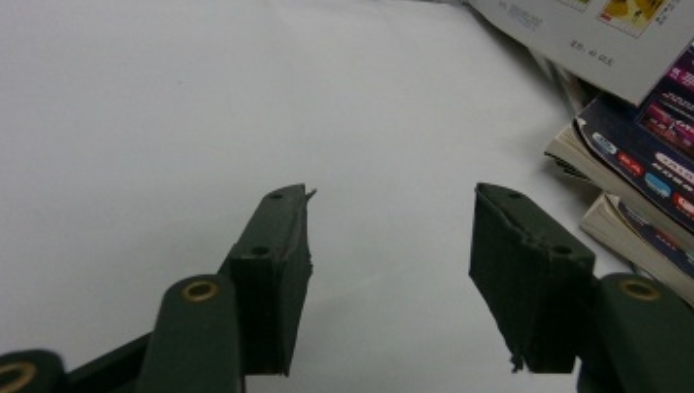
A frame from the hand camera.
Q: How far is the book @ <576, 12> from me, looking through this camera?
[a] 83.8 cm
[b] 25.3 cm
[c] 152.6 cm
[d] 46.0 cm
A: [b] 25.3 cm
Q: I need the actual distance from the book @ <576, 12> to point <584, 384>, not the on-screen one.
[a] 15.5 cm
[b] 25.5 cm
A: [b] 25.5 cm
Q: Does the camera see point <479, 370> from a shorter distance than point <518, 187>?
[a] No
[b] Yes
A: [b] Yes
Q: Determine the distance from point <518, 187> to point <115, 323>.
[a] 17.2 cm
[b] 4.3 cm
[c] 8.6 cm
A: [a] 17.2 cm
Q: i need the depth for point <115, 323>
[a] 7.3 cm
[b] 17.7 cm
[c] 27.7 cm
[d] 11.3 cm
A: [d] 11.3 cm
Q: Depth of point <315, 179> from the viewer?
[a] 16.7 cm
[b] 11.1 cm
A: [a] 16.7 cm
Q: Check whether the distance from the camera to point <362, 380> is below 17 cm.
[a] Yes
[b] No
A: [a] Yes
